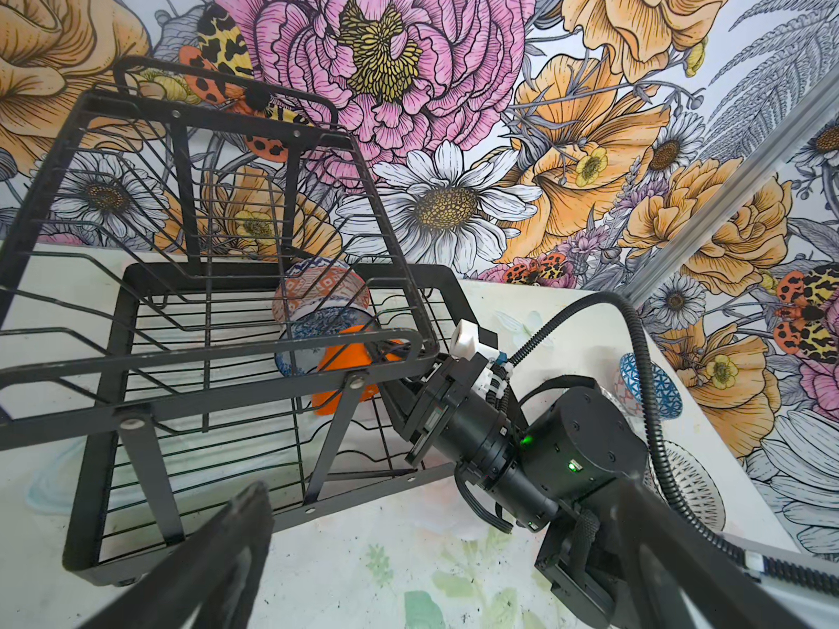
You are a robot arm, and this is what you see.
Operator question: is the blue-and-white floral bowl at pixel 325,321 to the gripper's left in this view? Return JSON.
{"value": true}
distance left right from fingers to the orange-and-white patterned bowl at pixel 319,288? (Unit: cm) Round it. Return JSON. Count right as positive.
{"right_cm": -15}
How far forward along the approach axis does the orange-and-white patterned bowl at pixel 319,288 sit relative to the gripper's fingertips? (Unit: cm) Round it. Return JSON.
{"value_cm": 30}
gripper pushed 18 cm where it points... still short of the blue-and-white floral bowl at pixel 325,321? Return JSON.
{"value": true}
